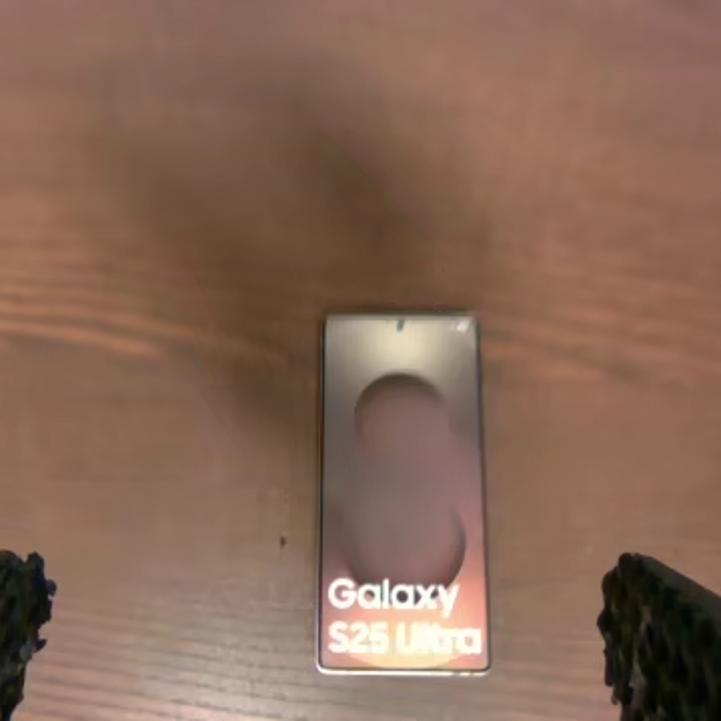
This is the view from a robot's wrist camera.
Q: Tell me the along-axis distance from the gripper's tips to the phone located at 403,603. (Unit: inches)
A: approximately 5.5 inches
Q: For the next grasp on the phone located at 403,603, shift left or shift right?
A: right
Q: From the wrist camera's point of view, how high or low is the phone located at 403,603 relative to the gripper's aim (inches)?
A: 5.9 inches down
